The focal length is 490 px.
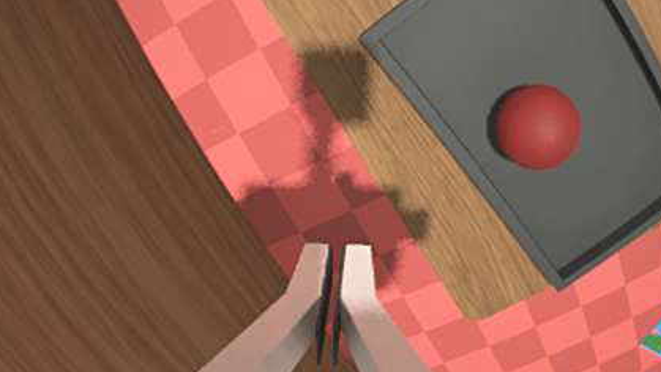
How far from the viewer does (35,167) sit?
29.5 cm

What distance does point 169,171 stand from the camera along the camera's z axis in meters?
0.454

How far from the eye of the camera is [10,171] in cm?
27.2

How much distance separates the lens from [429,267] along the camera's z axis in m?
0.323

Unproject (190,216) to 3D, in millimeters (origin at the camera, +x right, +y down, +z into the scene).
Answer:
(-134, 30, 455)

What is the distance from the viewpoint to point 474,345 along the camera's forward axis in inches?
13.80

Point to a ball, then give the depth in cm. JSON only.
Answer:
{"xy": [538, 126], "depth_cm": 22.6}

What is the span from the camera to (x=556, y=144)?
227mm

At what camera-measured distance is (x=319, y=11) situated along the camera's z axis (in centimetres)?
25.9

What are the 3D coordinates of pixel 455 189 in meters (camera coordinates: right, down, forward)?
(0.077, 0.003, 0.297)

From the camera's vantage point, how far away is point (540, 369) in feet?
1.176

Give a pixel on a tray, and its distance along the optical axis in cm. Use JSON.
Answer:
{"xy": [567, 44], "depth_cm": 24.9}
